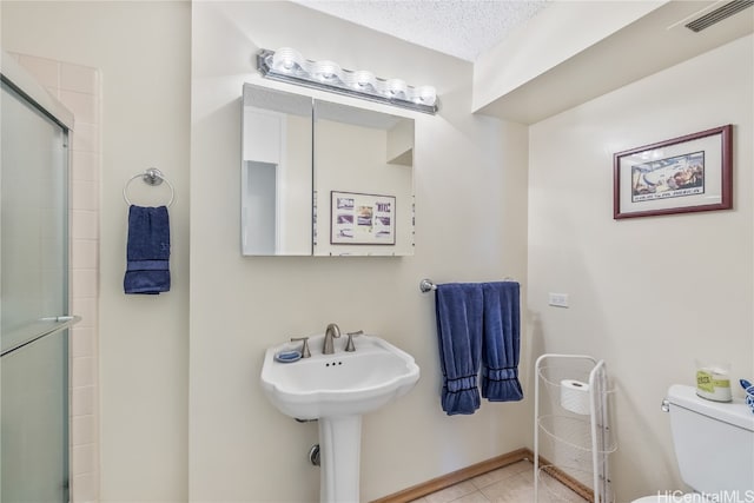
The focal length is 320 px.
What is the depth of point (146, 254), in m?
1.283
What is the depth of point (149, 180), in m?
1.357
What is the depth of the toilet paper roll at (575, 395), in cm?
156.2
